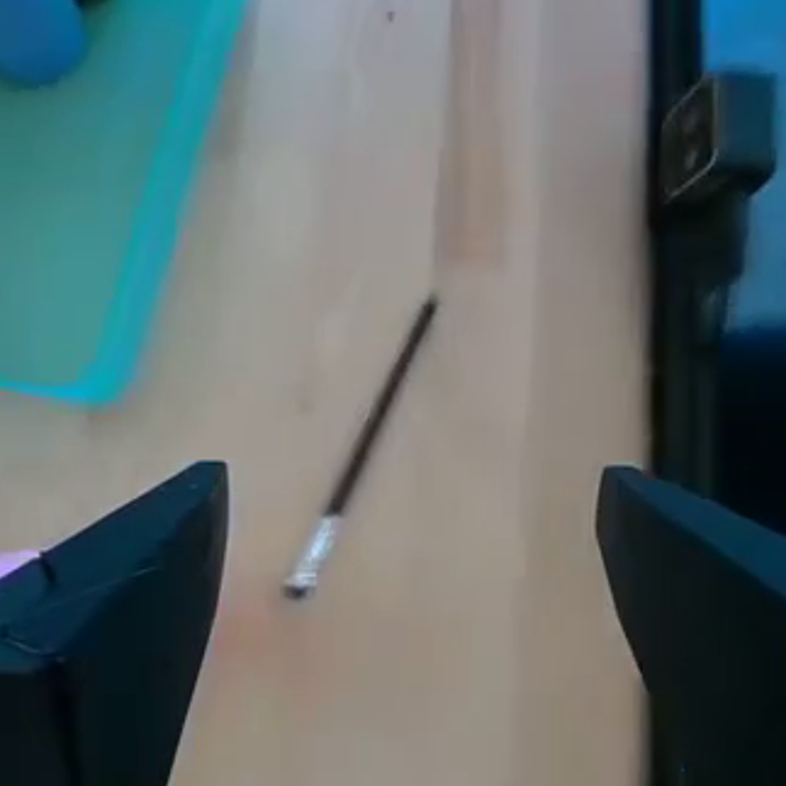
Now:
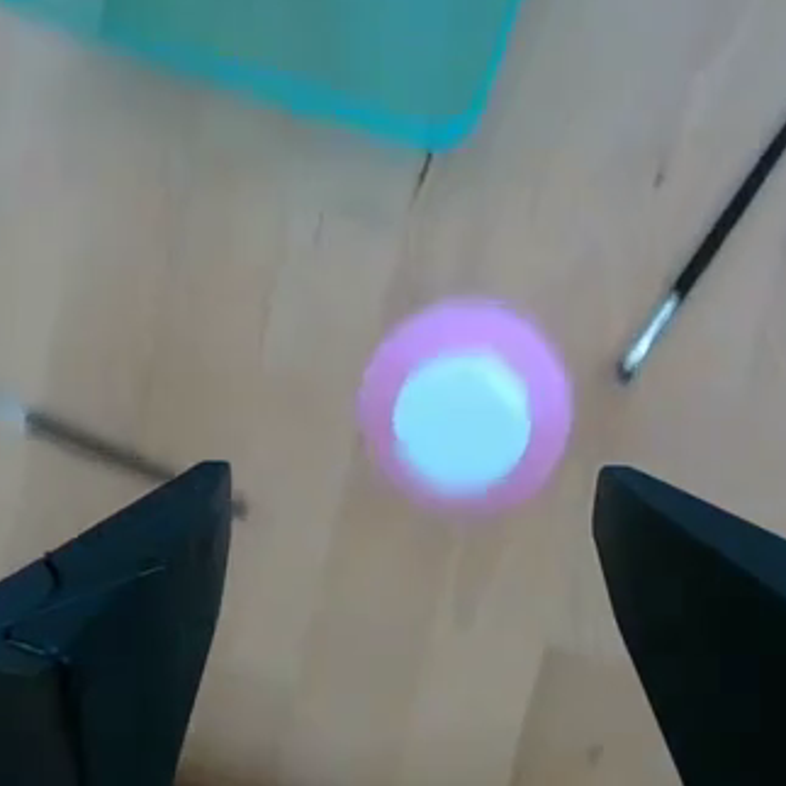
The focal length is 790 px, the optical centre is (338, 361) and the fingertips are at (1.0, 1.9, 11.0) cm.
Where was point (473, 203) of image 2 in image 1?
[139, 445]
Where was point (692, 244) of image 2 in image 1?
[341, 466]
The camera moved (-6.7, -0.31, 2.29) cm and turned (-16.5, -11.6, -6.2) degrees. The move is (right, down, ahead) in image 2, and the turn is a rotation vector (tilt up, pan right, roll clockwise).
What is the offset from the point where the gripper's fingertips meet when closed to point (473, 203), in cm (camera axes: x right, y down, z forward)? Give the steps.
Same point in image 1: (139, 445)
Lens distortion: small
With the camera's turn undone = (139, 445) rotated by (16.5, 11.6, 6.2) degrees = (307, 203)
Disparity in x = 307 − 473 = -166 px
Pixels from centre = 307 − 338 = -31 px
Depth = (focal length × move right − pixels from centre × move ahead) / disparity = (790 × (-6.7) − (-31) × 2.29) / (-166) = (-5293 − (-70.99)) / (-166) = -5222.01 / (-166) = 31.5 cm
Right of the camera = (x − centre x) × depth / focal length = (473 − 338) × 31.5 / 790 = 5.4 cm
Down from the camera = (y − centre y) × depth / focal length = (203 − 361) × 31.5 / 790 = -6.3 cm
From the fingertips = (right, down, depth) − fingertips = (5.4, -6.3, 31.5) − (1.0, 1.9, 11.0) = (4.4, -8.2, 20.5) cm
Would the fingertips close on that exact spot? no
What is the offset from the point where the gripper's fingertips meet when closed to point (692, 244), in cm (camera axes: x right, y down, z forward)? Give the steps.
Same point in image 1: (341, 466)
Lens distortion: small
With the camera's turn undone = (341, 466) rotated by (16.5, 11.6, 6.2) degrees = (505, 245)
Disparity in x = 505 − 692 = -187 px
Pixels from centre = 505 − 338 = 167 px
Depth = (focal length × move right − pixels from centre × move ahead) / disparity = (790 × (-6.7) − 167 × 2.29) / (-187) = (-5293 − 382.43) / (-187) = -5675.43 / (-187) = 30.3 cm
Right of the camera = (x − centre x) × depth / focal length = (692 − 338) × 30.3 / 790 = 13.6 cm
Down from the camera = (y − centre y) × depth / focal length = (244 − 361) × 30.3 / 790 = -4.5 cm
From the fingertips = (right, down, depth) − fingertips = (13.6, -4.5, 30.3) − (1.0, 1.9, 11.0) = (12.6, -6.4, 19.3) cm
Would the fingertips close on that exact spot? no
